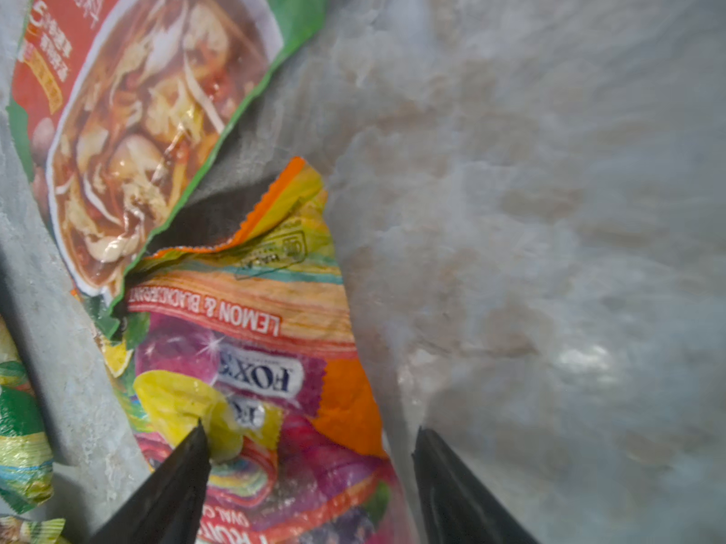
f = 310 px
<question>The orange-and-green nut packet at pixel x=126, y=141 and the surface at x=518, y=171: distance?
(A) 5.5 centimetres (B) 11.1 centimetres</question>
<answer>B</answer>
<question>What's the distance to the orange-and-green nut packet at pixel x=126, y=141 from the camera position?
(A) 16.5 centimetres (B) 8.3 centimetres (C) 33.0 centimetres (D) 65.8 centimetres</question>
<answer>B</answer>
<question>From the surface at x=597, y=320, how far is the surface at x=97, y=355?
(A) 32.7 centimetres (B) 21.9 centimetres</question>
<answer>B</answer>
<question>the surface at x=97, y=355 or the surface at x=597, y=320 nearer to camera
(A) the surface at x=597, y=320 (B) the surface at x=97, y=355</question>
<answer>A</answer>
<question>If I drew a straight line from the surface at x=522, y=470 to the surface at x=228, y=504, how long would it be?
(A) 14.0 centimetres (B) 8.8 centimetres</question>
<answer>B</answer>
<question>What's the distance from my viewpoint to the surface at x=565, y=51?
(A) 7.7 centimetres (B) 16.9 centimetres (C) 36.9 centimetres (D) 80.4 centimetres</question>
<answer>A</answer>
